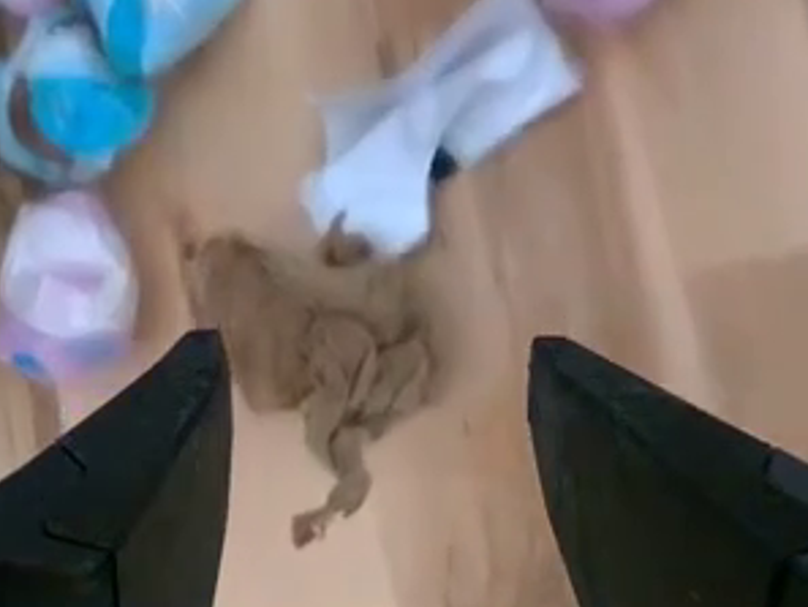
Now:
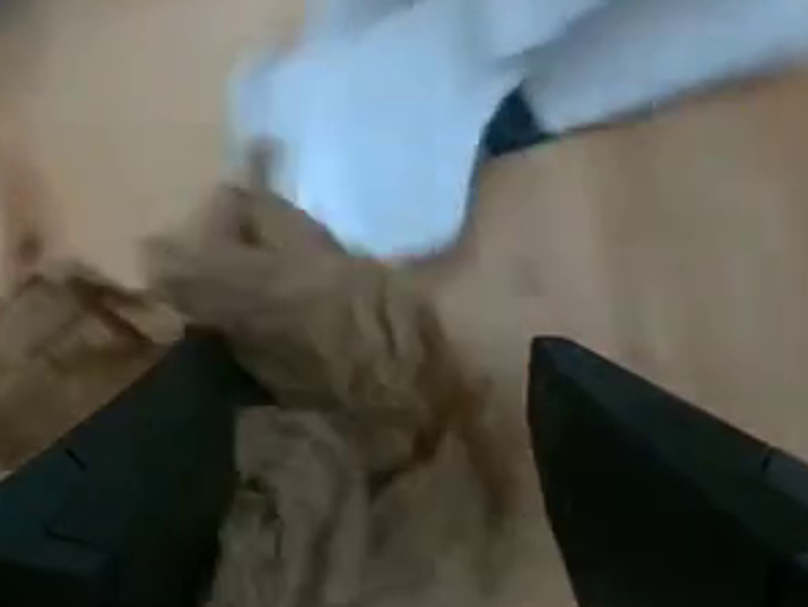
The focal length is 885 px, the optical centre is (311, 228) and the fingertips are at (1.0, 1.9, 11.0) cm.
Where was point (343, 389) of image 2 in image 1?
[368, 315]
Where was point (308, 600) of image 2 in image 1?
[346, 400]
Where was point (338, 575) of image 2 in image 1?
[359, 390]
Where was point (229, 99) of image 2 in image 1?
[302, 187]
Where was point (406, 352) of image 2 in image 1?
[396, 300]
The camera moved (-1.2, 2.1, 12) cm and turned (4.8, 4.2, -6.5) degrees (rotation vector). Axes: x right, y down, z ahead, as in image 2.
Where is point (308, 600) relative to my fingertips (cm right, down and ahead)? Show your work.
Same point in image 1: (346, 400)
Lens distortion: small
With the camera's turn undone = (346, 400) rotated by (-4.8, -4.2, 6.5) degrees = (257, 478)
Disparity in y = 478 - 600 = -122 px
Pixels from centre = 478 - 228 = 250 px
Depth = (focal length * move down - pixels from centre * move ahead) / disparity = (885 * 2.1 - 250 * 12) / (-122) = (1858.5 - 3000) / (-122) = -1141.5 / (-122) = 9.4 cm
Right of the camera = (x - centre x) * depth / focal length = (308 - 311) * 9.4 / 885 = 0.0 cm
Down from the camera = (y - centre y) * depth / focal length = (600 - 228) * 9.4 / 885 = 4.0 cm
From the fingertips = (right, down, depth) - fingertips = (0.0, 4.0, 9.4) - (1.0, 1.9, 11.0) = (-1.0, 2.1, -1.6) cm
Would the fingertips close on that exact spot? maybe
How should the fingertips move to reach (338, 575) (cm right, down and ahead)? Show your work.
Same point in image 1: (359, 390)
Lens distortion: small
With the camera's turn undone = (359, 390) rotated by (-4.8, -4.2, 6.5) degrees = (271, 469)
Disparity in y = 469 - 575 = -106 px
Pixels from centre = 469 - 228 = 241 px
Depth = (focal length * move down - pixels from centre * move ahead) / disparity = (885 * 2.1 - 241 * 12) / (-106) = (1858.5 - 2892) / (-106) = -1033.5 / (-106) = 9.8 cm
Right of the camera = (x - centre x) * depth / focal length = (338 - 311) * 9.8 / 885 = 0.3 cm
Down from the camera = (y - centre y) * depth / focal length = (575 - 228) * 9.8 / 885 = 3.8 cm
From the fingertips = (right, down, depth) - fingertips = (0.3, 3.8, 9.8) - (1.0, 1.9, 11.0) = (-0.7, 1.9, -1.2) cm
Would the fingertips close on that exact spot? maybe
